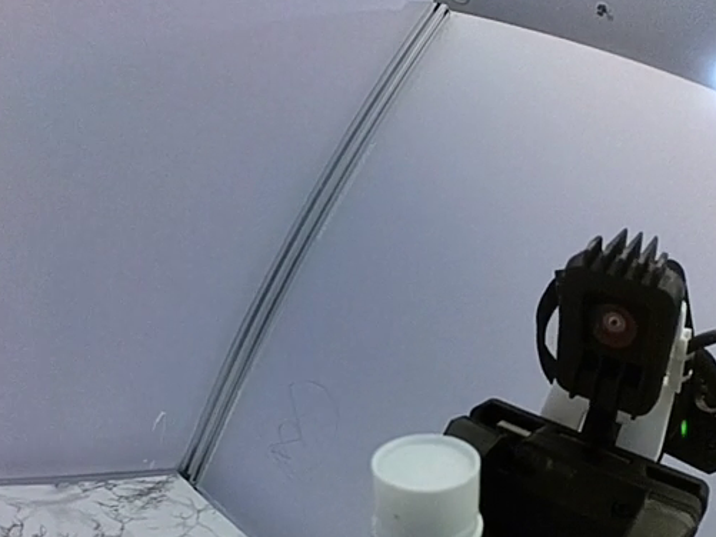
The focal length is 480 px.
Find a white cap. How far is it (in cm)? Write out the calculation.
Location: (426, 473)
Edges: (375, 498), (478, 495)
Apparent span = sqrt((478 - 375)^2 + (498 - 495)^2) = 103 px
Real span: about 1.6 cm
Depth = focal length * real span / apparent span = 480 * 1.6 / 103 = 7.5 cm
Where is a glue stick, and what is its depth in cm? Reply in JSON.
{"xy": [426, 529], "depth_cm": 6.9}
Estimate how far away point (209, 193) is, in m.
0.57
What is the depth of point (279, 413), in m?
0.73
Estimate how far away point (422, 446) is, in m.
0.08
